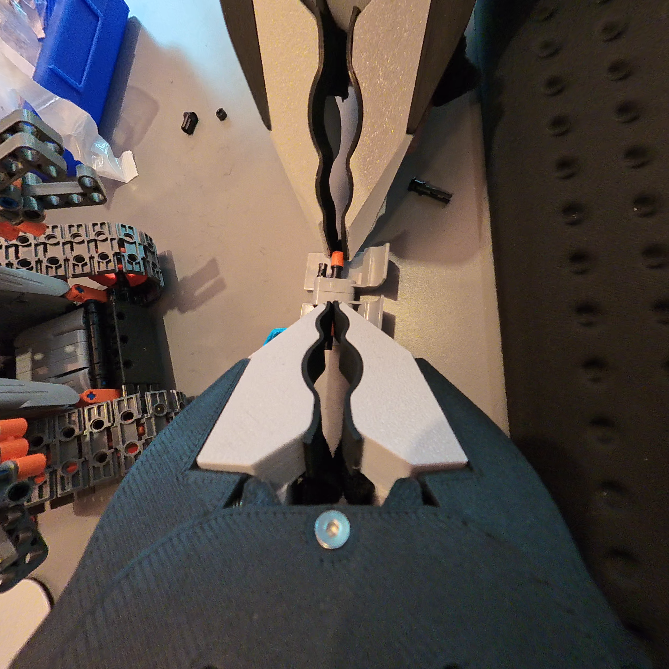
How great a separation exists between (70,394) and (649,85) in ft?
0.976

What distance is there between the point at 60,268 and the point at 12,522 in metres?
0.131

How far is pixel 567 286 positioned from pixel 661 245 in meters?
0.034

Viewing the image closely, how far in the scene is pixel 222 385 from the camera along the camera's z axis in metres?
0.084

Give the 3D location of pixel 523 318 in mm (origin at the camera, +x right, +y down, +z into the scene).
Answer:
(83, -7, 123)

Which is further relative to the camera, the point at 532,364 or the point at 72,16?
the point at 72,16

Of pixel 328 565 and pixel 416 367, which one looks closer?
pixel 328 565

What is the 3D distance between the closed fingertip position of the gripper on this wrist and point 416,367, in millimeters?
71

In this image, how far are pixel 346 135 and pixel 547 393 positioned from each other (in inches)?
7.38

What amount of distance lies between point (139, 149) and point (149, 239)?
117 millimetres

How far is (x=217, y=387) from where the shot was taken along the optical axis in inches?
3.30

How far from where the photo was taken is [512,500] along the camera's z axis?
0.057 m

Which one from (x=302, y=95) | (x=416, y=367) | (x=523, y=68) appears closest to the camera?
(x=416, y=367)

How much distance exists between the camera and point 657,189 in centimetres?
11.1

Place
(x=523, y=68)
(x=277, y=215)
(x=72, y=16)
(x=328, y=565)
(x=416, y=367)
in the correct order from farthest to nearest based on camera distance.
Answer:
(x=72, y=16)
(x=277, y=215)
(x=523, y=68)
(x=416, y=367)
(x=328, y=565)

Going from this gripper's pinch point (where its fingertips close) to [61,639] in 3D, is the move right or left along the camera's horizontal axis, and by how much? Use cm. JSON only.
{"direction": "left", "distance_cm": 4.0}

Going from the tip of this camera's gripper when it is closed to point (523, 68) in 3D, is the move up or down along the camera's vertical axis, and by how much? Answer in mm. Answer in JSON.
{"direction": "up", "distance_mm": 113}

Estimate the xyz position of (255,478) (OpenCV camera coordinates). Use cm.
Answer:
(-1.7, 3.2, 6.2)

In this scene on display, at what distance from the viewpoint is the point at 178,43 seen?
10.07 inches

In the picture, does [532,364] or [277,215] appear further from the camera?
[277,215]

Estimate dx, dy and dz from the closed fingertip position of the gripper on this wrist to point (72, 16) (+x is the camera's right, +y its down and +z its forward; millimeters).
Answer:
(-215, -245, 78)

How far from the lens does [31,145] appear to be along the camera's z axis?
0.105 m

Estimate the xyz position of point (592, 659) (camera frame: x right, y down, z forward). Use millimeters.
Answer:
(34, 43, 37)

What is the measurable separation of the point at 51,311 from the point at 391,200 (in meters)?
0.215

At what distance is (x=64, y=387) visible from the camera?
0.460ft

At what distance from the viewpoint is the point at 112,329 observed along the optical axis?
0.172 m

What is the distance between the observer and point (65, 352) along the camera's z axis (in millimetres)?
161
